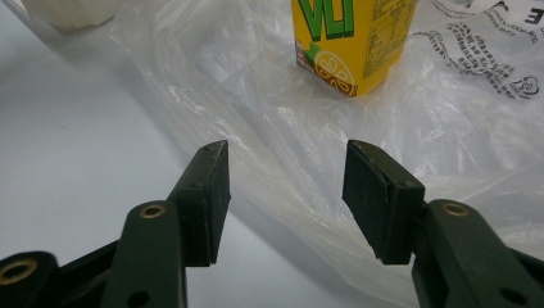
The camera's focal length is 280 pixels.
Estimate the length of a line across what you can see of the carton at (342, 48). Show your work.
Real size ≈ 7.2 cm
Edge pixels: (295, 48), (402, 48)
Size in pixels = 402 − 295 = 107 px
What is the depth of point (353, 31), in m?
0.151
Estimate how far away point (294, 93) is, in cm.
20.6
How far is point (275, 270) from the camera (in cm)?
14.4
